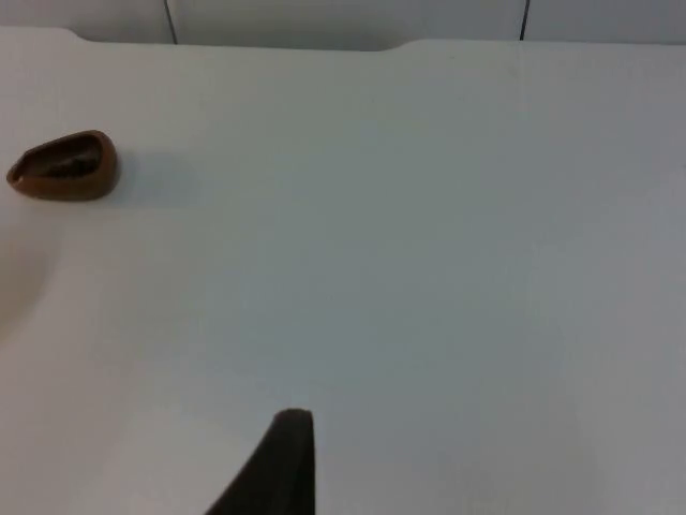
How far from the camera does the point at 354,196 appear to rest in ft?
1.862

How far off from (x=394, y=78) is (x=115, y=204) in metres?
0.310

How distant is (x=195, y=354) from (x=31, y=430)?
115 millimetres

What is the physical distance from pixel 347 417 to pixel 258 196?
0.760 ft

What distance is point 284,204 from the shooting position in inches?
22.28

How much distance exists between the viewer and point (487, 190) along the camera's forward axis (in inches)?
22.22

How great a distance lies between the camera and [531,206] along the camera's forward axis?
0.549m

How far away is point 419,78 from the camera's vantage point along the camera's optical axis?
2.233 ft

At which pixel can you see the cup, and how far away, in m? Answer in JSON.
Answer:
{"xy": [64, 165], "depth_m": 0.590}

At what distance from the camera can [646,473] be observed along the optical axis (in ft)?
1.292

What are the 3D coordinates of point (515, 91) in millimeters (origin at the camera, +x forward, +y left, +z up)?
(657, -173, 184)

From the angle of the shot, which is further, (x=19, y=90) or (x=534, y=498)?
(x=19, y=90)

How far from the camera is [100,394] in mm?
450

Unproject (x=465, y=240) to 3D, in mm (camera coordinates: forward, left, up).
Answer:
(527, -100, 29)

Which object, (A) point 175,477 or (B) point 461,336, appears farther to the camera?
(B) point 461,336

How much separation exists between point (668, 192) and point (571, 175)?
0.078 m

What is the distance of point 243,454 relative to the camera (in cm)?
41.5
